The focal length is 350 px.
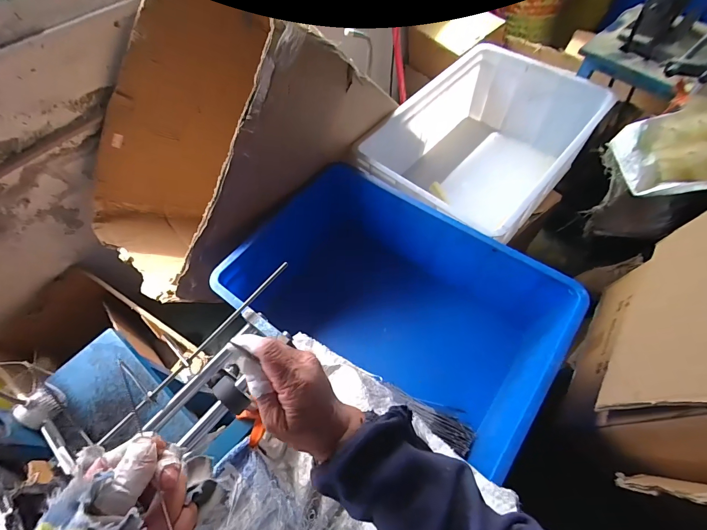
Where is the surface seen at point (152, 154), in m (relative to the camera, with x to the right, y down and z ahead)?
(-0.545, -0.301, 0.947)

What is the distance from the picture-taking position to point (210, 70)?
913 millimetres

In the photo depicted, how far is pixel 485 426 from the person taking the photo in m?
0.709

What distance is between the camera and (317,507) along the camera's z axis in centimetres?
39.6

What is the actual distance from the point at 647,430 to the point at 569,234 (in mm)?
837

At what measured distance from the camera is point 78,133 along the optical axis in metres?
0.841

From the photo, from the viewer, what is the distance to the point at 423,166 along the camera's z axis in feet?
3.830

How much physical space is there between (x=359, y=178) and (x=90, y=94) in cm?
65.4

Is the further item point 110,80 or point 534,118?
point 534,118

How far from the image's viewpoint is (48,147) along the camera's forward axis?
816 mm

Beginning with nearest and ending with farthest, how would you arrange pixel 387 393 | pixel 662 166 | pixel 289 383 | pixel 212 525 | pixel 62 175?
pixel 289 383 < pixel 212 525 < pixel 387 393 < pixel 662 166 < pixel 62 175

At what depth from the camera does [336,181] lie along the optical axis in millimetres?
778

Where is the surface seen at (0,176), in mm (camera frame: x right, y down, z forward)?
(-792, -199, 783)

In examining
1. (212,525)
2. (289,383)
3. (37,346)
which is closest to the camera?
(289,383)

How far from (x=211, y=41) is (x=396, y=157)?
555 mm

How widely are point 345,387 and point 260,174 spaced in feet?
1.493

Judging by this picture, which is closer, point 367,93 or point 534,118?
point 367,93

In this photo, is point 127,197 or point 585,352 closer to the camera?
point 585,352

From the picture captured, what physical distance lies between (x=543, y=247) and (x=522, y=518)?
1.185m

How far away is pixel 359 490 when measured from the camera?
28.4cm

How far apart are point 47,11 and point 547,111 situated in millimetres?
1245

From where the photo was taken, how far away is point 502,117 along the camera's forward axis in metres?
1.171

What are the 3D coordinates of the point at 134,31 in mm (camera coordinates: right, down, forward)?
(-481, -512, 765)
